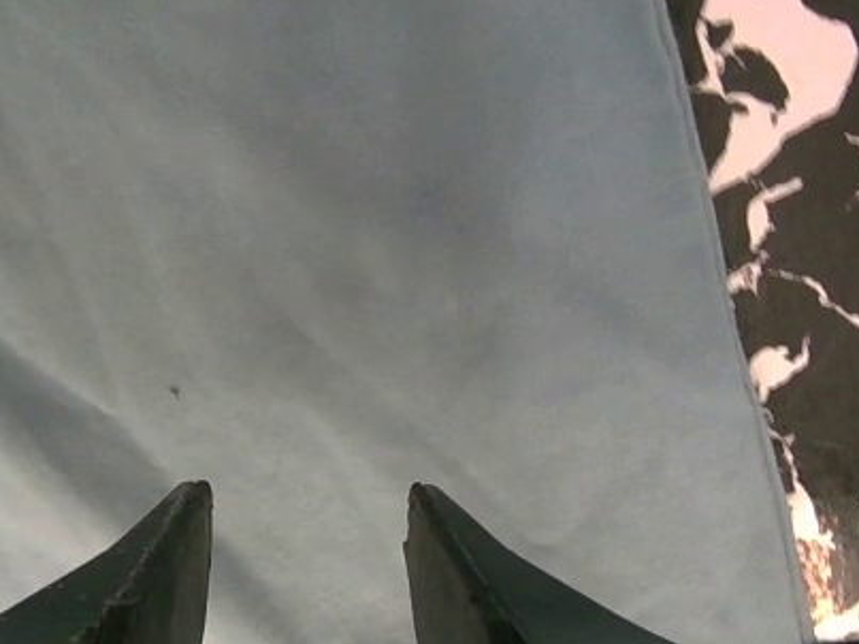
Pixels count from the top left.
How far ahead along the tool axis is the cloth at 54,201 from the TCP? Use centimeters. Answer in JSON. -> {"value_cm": 4.5}
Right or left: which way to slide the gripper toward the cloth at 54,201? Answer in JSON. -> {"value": "left"}
